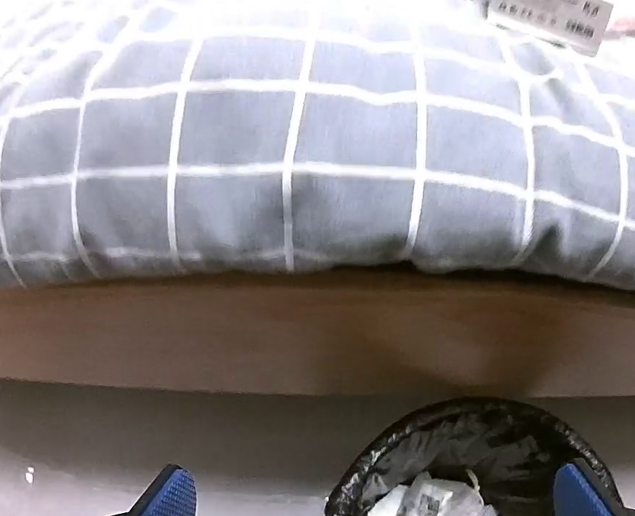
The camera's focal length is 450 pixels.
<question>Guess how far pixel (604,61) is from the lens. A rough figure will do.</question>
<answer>211 mm.</answer>
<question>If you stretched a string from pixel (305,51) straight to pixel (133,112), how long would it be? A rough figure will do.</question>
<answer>77 mm.</answer>
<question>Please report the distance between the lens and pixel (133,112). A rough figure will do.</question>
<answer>175 mm.</answer>
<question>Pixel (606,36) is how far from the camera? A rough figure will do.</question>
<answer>257 mm.</answer>
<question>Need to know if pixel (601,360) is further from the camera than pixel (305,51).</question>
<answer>Yes.</answer>
